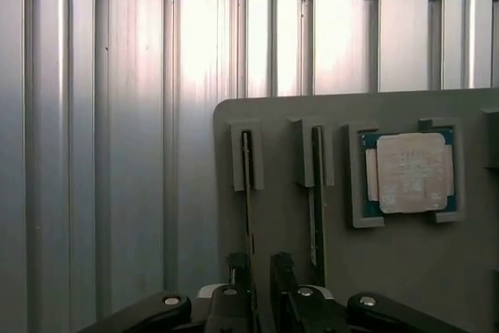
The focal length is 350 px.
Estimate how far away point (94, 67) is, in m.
0.20
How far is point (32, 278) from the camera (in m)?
0.20
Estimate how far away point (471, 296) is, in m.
0.21
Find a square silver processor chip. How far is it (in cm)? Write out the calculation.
Pixel: (413, 164)
Opposite edges: (414, 133), (414, 212)
Span in pixels = 212 − 133 = 79 px
Real span ≈ 4.3 cm
Distance from the camera = focal length × real span / span in pixels = 350 × 4.3 / 79 = 19.1 cm
